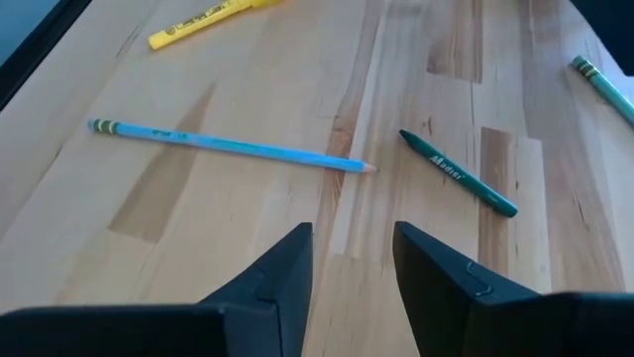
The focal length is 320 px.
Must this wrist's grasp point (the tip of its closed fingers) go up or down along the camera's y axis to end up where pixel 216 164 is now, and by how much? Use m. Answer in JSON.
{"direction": "up", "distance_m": 0.028}

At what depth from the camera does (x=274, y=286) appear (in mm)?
64

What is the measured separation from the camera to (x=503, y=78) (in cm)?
25.0

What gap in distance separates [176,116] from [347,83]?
0.121 meters

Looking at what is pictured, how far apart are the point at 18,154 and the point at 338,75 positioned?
0.212 meters

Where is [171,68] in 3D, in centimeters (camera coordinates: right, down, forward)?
(-11.0, -8.0, 23.1)

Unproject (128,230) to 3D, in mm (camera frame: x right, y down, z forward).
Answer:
(-111, 29, 181)

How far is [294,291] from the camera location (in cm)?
7.2

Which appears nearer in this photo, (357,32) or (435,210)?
(435,210)

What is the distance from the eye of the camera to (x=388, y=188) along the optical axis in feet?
0.667

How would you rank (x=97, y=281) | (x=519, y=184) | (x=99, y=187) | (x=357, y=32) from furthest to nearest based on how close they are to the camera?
(x=357, y=32), (x=519, y=184), (x=99, y=187), (x=97, y=281)

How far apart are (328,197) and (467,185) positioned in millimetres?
90

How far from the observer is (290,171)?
0.204m

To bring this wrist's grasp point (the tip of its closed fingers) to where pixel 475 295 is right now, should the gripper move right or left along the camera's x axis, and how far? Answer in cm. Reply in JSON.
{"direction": "right", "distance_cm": 1.7}

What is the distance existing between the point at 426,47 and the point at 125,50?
23.1cm

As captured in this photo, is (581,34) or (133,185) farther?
(581,34)

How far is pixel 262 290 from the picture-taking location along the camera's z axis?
0.205 feet

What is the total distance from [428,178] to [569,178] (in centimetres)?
9.9

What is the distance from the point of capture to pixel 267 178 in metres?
0.200

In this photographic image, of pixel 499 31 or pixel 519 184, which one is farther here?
pixel 499 31

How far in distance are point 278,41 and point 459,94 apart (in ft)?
0.471

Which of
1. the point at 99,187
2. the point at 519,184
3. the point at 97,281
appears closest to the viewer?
the point at 97,281

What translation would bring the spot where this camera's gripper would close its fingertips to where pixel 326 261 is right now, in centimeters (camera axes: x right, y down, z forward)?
(-0.9, 2.7, 7.3)

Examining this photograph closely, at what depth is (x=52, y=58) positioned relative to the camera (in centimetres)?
22.7

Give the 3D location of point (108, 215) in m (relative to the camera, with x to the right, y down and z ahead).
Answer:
(-0.124, 0.021, 0.184)

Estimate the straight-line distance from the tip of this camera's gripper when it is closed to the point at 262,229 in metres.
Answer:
0.091

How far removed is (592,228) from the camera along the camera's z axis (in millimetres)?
202
